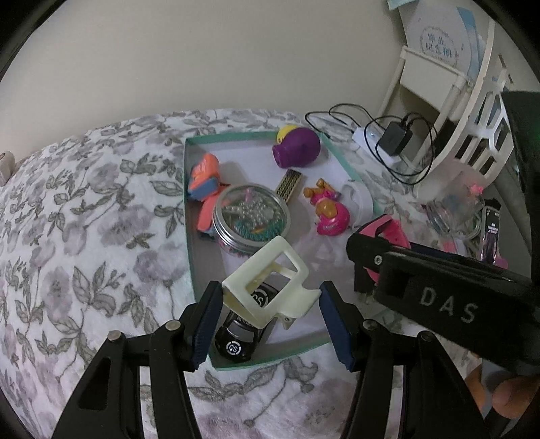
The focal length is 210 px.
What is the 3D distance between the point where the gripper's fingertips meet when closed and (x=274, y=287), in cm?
6.0

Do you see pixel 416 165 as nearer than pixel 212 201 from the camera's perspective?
No

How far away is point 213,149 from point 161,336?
0.280m

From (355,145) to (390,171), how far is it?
0.317 ft

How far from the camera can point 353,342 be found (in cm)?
6.5

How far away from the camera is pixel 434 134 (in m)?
0.279

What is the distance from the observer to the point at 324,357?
158mm

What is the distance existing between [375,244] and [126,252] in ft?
0.745

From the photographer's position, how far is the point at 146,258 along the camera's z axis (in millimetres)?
185

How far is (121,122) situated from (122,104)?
5.5cm

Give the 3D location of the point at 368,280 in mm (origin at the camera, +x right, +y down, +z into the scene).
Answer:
(99, 48, 189)

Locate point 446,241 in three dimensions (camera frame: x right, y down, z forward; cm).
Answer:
(32.0, 1.6, 27.4)

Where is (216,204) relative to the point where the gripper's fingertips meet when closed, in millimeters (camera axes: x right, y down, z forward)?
(-43, -57, 35)

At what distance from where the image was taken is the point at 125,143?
287 mm

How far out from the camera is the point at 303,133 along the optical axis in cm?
25.8

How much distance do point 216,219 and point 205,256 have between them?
0.052 metres

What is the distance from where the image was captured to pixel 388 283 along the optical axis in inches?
2.43

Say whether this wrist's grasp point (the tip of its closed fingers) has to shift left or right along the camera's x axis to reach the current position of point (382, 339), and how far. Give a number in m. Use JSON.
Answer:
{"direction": "right", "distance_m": 0.042}

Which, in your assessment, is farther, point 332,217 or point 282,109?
point 282,109

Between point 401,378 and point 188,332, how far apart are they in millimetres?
221

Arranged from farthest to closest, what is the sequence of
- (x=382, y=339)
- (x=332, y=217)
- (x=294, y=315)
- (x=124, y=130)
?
1. (x=124, y=130)
2. (x=332, y=217)
3. (x=294, y=315)
4. (x=382, y=339)

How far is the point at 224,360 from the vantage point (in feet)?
0.462

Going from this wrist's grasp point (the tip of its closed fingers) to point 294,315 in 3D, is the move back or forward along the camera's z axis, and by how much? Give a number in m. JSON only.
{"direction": "back", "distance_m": 0.022}

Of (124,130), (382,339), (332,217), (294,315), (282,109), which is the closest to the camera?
(382,339)

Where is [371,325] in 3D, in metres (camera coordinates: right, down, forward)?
(0.041, 0.037, 0.070)

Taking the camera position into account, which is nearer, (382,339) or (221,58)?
(382,339)

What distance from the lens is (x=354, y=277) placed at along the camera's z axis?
204mm
